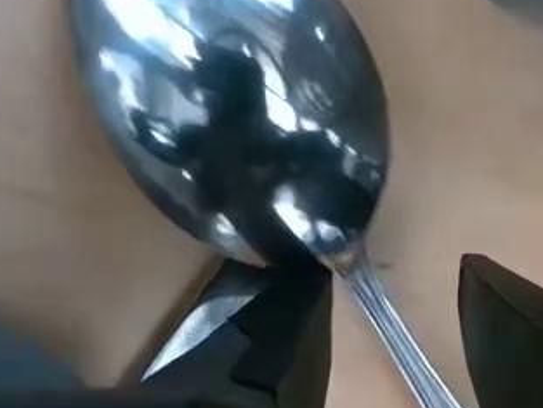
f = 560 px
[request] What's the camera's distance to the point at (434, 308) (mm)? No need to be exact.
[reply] 127
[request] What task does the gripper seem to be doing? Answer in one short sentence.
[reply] It seems to be lining up to grasp a spoon by its handle.
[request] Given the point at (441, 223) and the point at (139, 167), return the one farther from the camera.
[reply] point at (441, 223)
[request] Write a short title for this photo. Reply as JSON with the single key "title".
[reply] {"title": "Shiny Metal Spoon on a Tan Surface"}
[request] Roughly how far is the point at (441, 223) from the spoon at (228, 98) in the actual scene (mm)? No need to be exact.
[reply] 58
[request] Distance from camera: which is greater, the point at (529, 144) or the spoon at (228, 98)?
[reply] point at (529, 144)
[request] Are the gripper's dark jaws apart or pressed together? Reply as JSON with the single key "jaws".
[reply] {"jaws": "apart"}
